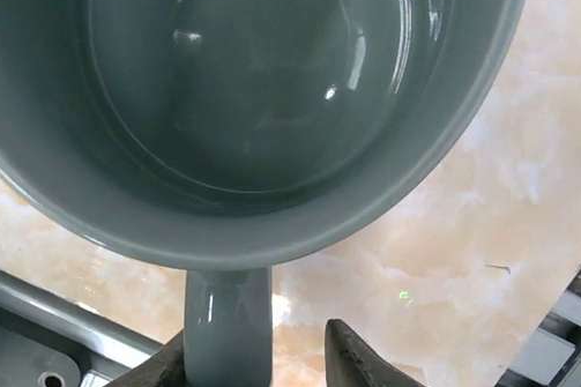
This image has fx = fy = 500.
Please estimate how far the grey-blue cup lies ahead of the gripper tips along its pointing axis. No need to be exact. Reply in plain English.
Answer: About 6 cm.
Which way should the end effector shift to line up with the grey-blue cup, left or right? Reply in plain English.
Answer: Confirmed: left.
